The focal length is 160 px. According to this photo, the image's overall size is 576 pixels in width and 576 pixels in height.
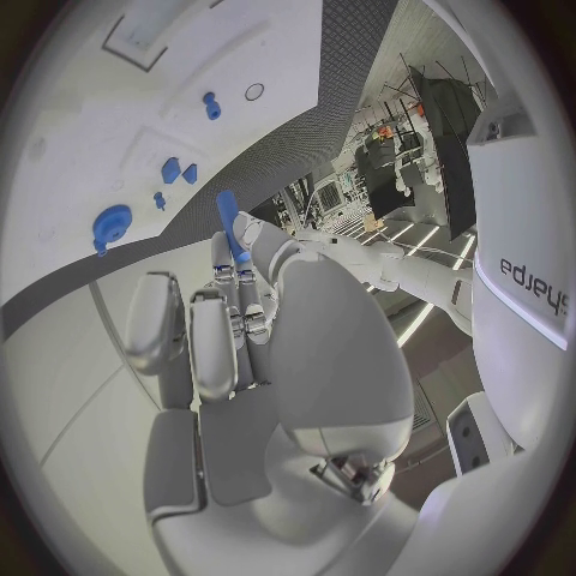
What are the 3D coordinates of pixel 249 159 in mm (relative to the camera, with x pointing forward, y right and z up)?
(260, -61, 189)

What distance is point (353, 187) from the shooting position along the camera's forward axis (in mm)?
2971

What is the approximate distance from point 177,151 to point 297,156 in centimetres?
29.0

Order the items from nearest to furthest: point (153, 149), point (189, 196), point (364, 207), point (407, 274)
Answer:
point (153, 149), point (189, 196), point (407, 274), point (364, 207)

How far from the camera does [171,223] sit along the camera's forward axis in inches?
11.82

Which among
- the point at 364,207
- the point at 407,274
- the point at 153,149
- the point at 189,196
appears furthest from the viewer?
the point at 364,207

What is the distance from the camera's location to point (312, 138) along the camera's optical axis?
0.961ft

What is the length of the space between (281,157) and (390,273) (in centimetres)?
36.7

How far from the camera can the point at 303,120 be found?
0.217 m

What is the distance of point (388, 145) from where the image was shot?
3.751 feet

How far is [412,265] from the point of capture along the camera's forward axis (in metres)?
0.350

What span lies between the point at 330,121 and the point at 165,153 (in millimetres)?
297

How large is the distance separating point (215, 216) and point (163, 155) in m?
0.328

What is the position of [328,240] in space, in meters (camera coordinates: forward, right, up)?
(0.356, 0.105, 0.085)

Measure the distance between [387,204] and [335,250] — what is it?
286.4 centimetres

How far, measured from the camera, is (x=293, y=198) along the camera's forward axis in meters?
0.737

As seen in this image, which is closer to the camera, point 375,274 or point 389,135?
point 375,274

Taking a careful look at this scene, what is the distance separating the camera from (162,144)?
11.6cm

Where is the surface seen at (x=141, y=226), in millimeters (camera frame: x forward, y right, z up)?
(219, -254, 88)

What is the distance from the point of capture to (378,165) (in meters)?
1.297

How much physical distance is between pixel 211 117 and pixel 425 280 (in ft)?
1.618

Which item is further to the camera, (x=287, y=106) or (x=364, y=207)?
(x=364, y=207)

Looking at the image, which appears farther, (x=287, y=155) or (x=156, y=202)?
(x=287, y=155)
